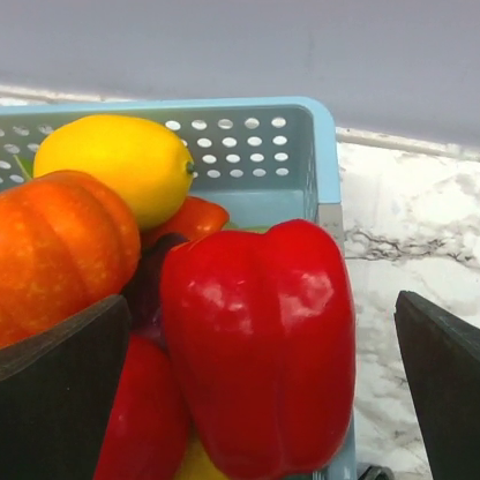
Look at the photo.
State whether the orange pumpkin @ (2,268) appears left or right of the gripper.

left

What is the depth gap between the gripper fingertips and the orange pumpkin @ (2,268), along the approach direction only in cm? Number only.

0.7

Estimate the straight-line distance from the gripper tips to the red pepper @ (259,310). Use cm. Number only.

0.4

